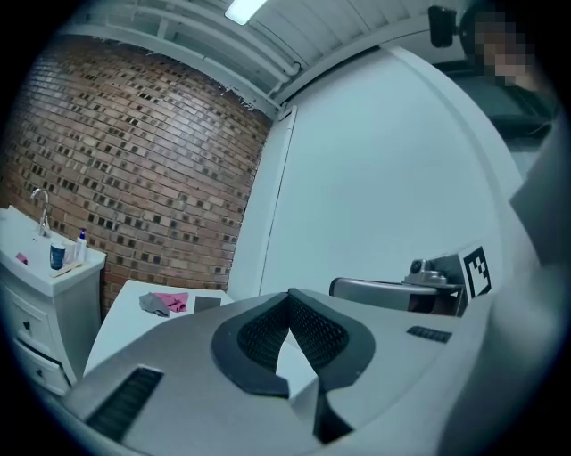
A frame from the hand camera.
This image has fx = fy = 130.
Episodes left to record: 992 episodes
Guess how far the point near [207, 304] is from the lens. 349 mm
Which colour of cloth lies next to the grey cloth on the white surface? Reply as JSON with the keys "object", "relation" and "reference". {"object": "pink cloth", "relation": "next to", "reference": "grey cloth"}
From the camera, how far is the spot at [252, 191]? 1077 mm
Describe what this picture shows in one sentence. A fisheye view past a gripper's dark fingers shows a room with a brick wall, a white wall, a white sink cabinet with a faucet, and a white surface with some cloths on it.
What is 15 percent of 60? Nine
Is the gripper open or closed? Closed or nearly closed
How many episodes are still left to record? There are 992 episodes left to record.
